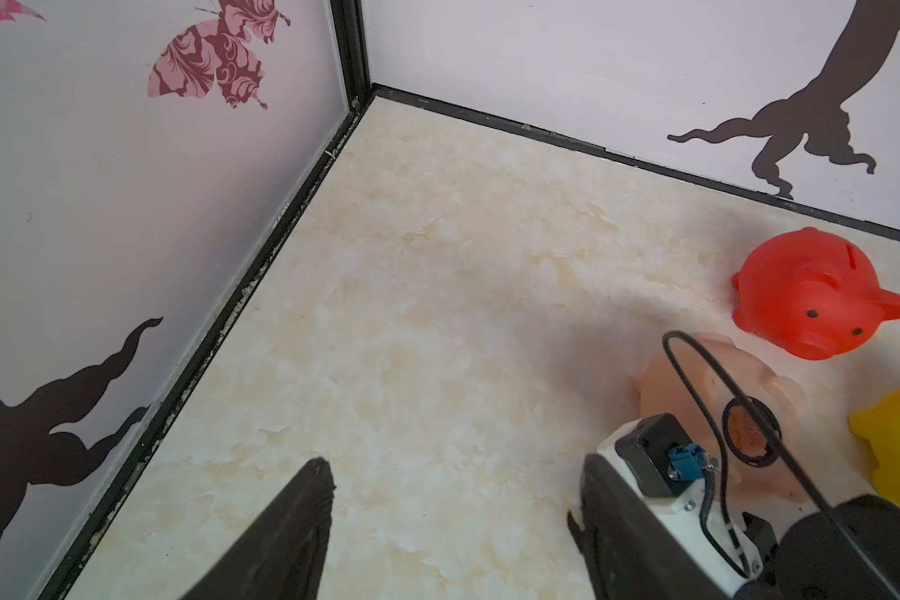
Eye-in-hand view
1. Which side would I find the peach-pink piggy bank at pixel (759,473) on relative to my fingers, left or right?
right
2. How far from the tips of my gripper is the red piggy bank at pixel (816,303)? Use inches.
16.1
3. If we only count the gripper's forward direction, how far is the peach-pink piggy bank at pixel (759,473) from the fingertips? Use inches.
4.5
